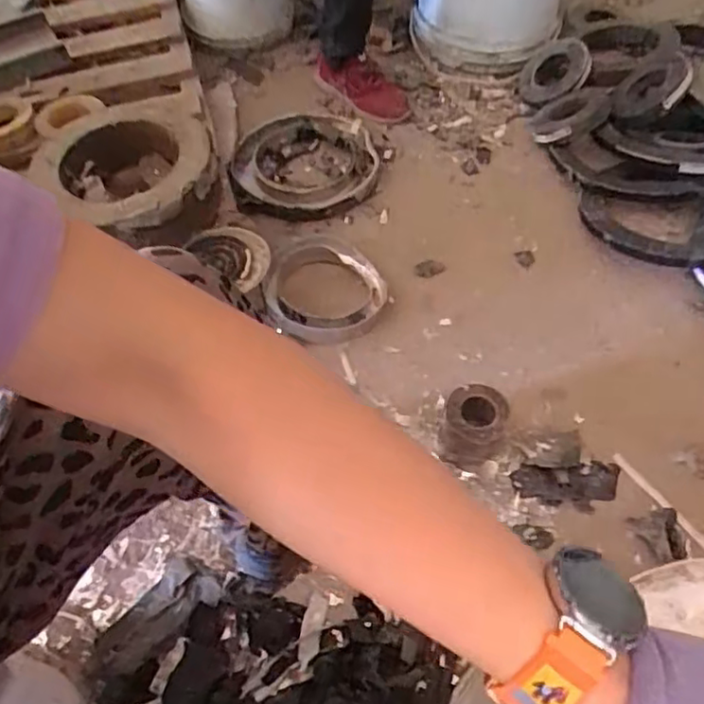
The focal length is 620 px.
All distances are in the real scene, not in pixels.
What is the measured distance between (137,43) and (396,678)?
1.169 metres

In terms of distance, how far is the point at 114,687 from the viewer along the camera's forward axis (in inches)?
27.16

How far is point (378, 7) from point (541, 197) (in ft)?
2.361

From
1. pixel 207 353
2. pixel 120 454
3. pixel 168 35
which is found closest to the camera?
pixel 207 353

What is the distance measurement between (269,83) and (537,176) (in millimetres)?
599

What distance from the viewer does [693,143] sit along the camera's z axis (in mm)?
1110

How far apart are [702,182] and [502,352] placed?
0.472m

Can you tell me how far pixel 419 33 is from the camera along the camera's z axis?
127.4cm

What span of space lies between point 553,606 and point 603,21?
137.0cm

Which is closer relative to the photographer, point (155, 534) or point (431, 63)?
point (155, 534)

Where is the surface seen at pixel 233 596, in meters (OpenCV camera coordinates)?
(-0.148, 0.305, 0.769)

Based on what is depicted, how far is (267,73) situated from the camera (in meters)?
1.304

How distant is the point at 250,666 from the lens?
2.359 feet

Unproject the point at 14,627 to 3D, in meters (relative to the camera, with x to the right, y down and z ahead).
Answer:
(-0.273, 0.223, 0.499)

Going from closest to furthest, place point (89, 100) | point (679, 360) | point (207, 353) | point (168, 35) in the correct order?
point (207, 353)
point (679, 360)
point (89, 100)
point (168, 35)

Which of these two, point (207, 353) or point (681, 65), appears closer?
point (207, 353)

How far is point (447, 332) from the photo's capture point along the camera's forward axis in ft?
3.278

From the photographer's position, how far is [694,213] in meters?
1.075

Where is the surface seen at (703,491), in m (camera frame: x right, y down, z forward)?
(0.479, 0.190, 0.841)

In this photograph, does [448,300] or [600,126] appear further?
[600,126]

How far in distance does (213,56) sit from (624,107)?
845 millimetres

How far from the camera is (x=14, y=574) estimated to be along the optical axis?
444 millimetres

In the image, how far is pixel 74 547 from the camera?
487 millimetres
